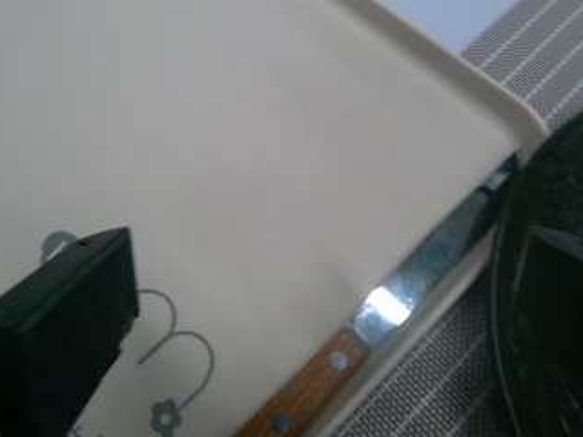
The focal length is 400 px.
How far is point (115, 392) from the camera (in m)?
0.144
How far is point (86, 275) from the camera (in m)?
0.072
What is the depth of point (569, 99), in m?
0.182
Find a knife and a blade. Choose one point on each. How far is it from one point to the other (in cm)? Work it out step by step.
Knife: pixel (286, 414), depth ≈ 13.2 cm
Blade: pixel (396, 297), depth ≈ 14.8 cm
Difference across the image ≈ 5.4 cm
Depth difference = 14.8 - 13.2 = 1.6 cm
Distance = sqrt(difference across the image^2 + depth difference^2) = sqrt(5.4^2 + 1.6^2) = 5.6 cm
